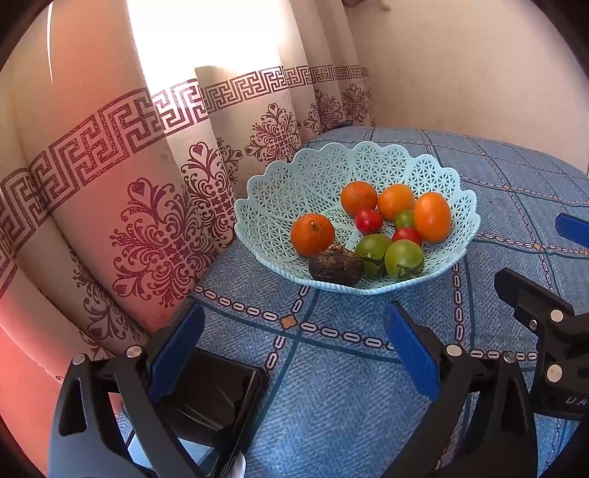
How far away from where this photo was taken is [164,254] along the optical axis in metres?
0.180

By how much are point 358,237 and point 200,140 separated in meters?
0.186

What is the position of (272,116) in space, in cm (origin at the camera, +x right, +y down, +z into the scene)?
(-3.5, -22.5, 36.3)

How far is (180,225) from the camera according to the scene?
0.601 ft

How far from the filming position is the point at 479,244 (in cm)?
16.6

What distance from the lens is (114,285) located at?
15.5 cm

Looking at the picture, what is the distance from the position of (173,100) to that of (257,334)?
225 millimetres

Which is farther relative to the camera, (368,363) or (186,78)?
(186,78)

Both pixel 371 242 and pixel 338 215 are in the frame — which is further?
pixel 338 215

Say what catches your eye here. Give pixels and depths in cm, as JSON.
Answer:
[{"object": "dark wrinkled fruit", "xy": [336, 267], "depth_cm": 14.0}, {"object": "pale blue lattice basket", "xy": [324, 172], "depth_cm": 26.8}, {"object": "patterned curtain", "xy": [154, 205], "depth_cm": 16.1}]

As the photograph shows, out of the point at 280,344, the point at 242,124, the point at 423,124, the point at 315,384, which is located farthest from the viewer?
the point at 423,124

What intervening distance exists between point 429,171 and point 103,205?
1.020 ft

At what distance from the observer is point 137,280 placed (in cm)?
17.2

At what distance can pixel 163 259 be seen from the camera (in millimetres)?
181

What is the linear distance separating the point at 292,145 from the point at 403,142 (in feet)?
0.714

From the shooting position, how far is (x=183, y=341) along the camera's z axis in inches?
3.23

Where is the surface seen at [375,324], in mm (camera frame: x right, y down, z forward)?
(58, 59, 144)

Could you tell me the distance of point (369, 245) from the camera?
163mm
